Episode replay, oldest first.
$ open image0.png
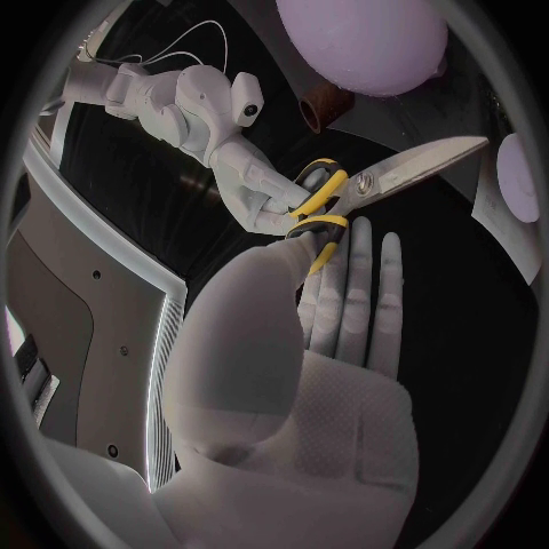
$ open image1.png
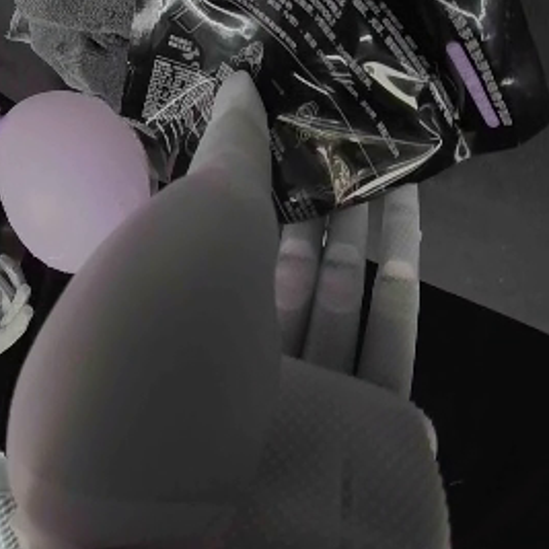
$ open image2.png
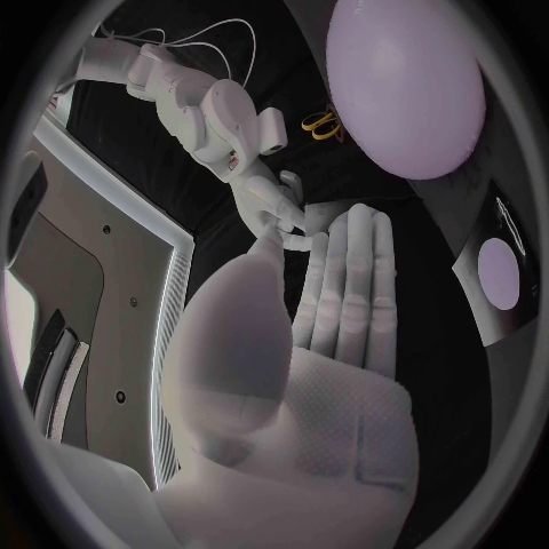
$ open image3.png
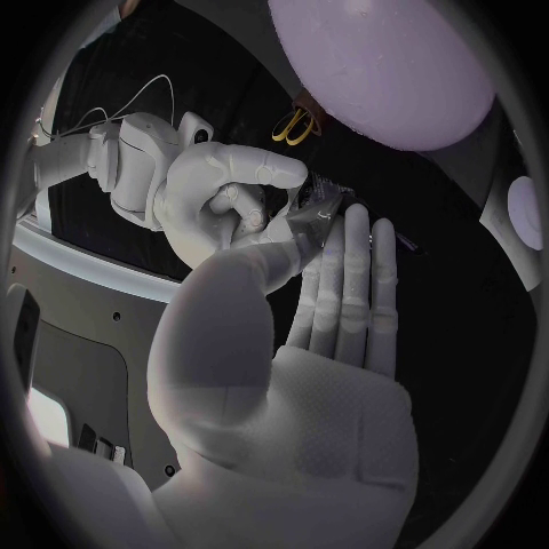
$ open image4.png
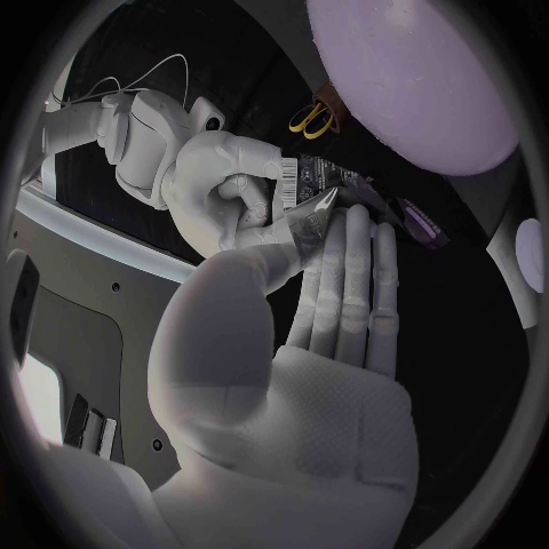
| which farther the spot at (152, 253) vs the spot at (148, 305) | the spot at (152, 253) |
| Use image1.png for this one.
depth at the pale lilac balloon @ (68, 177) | 187 millimetres |
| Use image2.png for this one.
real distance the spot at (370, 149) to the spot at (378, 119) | 31 millimetres |
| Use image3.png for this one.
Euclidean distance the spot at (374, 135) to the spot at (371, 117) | 20 millimetres |
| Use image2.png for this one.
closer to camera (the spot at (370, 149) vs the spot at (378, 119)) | the spot at (378, 119) |
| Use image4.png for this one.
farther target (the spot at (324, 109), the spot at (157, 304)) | the spot at (157, 304) |
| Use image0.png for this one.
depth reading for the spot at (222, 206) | 1149 millimetres |
